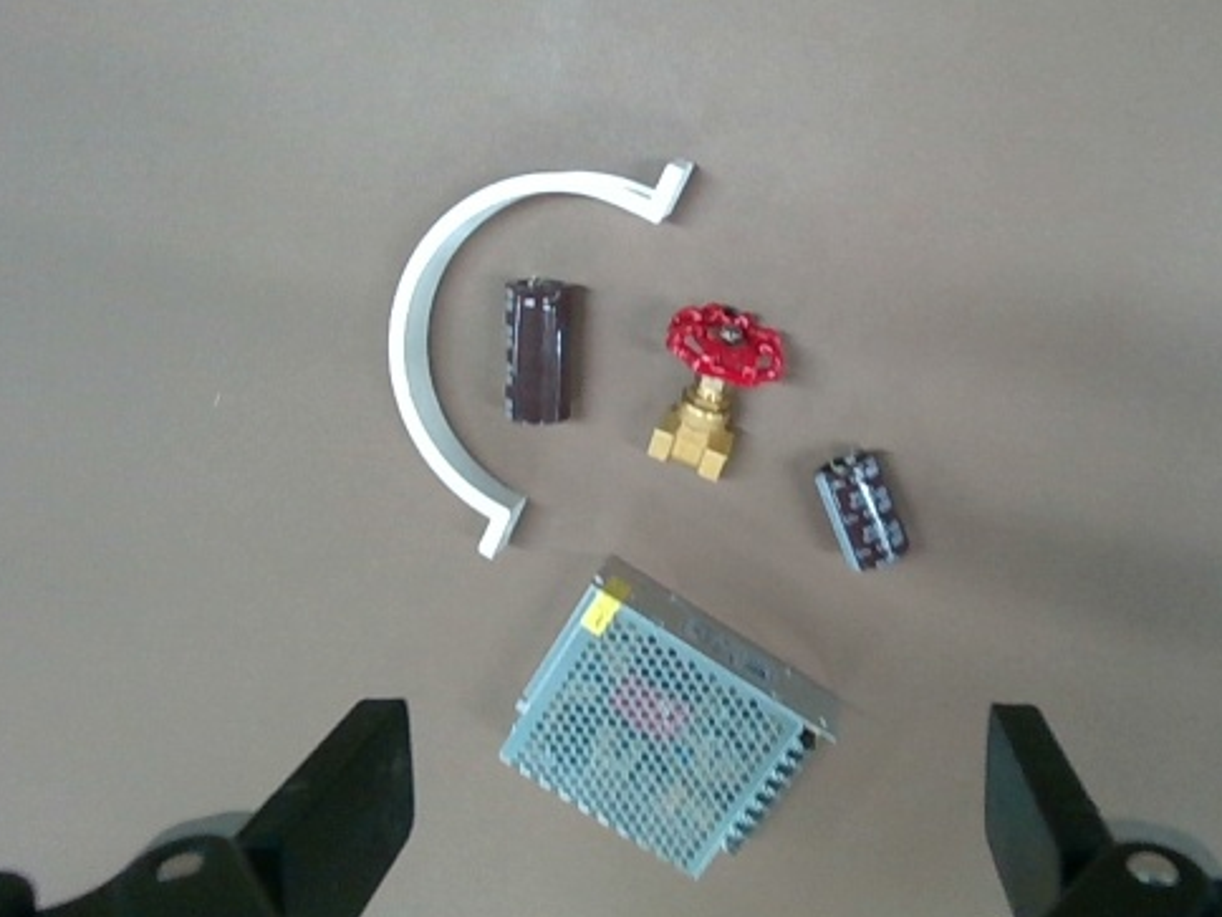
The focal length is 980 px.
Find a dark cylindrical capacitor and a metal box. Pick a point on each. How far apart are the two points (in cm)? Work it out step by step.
Dark cylindrical capacitor: at (536, 301), depth ≈ 42.3 cm
Metal box: at (660, 723), depth ≈ 44.3 cm
Gap across the image ≈ 19.6 cm
Depth gap = 44.3 - 42.3 = 2.0 cm
Straight-line distance = sqrt(gap across the image^2 + depth gap^2) = sqrt(19.6^2 + 2.0^2) = 19.7 cm
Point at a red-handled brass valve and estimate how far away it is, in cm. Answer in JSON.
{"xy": [720, 344], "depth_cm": 40.4}
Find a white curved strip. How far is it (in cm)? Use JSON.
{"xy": [430, 428], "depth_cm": 44.6}
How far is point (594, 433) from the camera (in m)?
0.46
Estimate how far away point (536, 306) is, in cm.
42.3
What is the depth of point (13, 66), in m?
0.45
